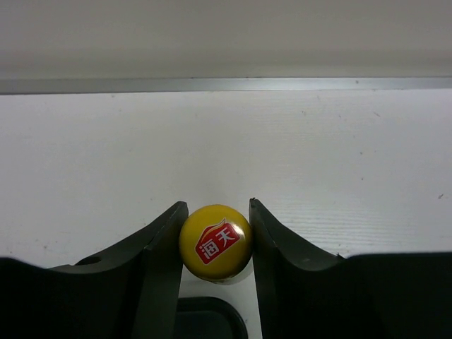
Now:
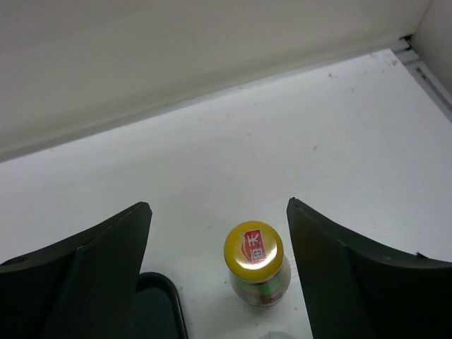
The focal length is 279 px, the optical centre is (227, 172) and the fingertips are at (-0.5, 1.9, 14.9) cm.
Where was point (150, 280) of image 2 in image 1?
[213, 305]
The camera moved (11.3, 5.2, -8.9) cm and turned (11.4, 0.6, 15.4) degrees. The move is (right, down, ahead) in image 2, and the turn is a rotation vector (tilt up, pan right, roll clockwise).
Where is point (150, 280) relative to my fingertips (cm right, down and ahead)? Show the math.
In image 1: (213, 305)
Lens distortion: small
Corrected for the turn = (213, 305) rotated by (-11.4, -0.6, -15.4) degrees = (257, 380)
Disparity in x = 257 - 150 = 107 px
Pixels from centre = 257 - 227 = 30 px
Depth = (focal length * move right - pixels from centre * move ahead) / disparity = (279 * 11.3 - 30 * (-8.9)) / 107 = (3152.7 - (-267)) / 107 = 3419.7 / 107 = 32.0 cm
Right of the camera: about -8.9 cm
Down from the camera: about 12.6 cm
From the fingertips = (right, down, depth) - fingertips = (-8.9, 12.6, 32.0) - (-0.5, 1.9, 14.9) = (-8.4, 10.7, 17.1) cm
Between the fingers? no
